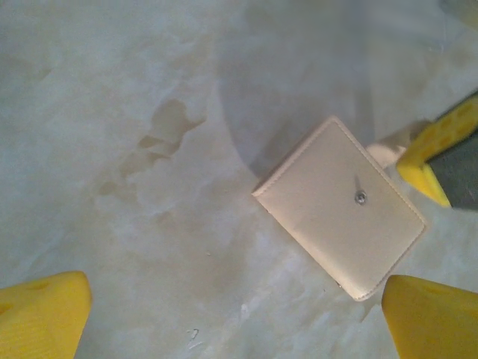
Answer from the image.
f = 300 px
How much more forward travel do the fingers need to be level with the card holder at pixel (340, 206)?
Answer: 9.3 centimetres
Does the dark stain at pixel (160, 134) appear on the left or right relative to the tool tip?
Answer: left
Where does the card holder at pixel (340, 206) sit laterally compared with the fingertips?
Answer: right 6.6 centimetres
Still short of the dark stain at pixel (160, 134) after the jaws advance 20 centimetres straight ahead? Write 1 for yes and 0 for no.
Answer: 0
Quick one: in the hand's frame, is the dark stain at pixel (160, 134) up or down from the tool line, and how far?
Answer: up 1.7 centimetres
